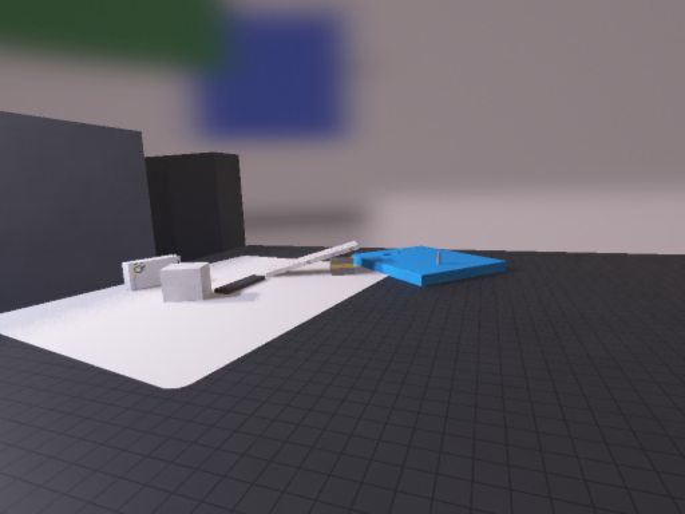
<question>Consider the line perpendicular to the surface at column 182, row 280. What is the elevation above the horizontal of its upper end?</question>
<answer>0°</answer>
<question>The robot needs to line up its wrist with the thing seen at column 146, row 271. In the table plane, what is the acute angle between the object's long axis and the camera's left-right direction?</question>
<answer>51°</answer>
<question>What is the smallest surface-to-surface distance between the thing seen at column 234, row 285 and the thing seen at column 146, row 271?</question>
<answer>103 millimeters</answer>
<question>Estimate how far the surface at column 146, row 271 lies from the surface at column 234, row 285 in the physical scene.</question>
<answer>140 millimeters</answer>
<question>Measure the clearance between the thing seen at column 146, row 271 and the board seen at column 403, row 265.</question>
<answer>281 millimeters</answer>
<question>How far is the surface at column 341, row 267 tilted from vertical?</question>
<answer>0°</answer>
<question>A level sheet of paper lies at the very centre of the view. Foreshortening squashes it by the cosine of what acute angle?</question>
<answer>80°</answer>
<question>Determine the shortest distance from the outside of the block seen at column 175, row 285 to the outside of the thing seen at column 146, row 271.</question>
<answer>67 millimeters</answer>
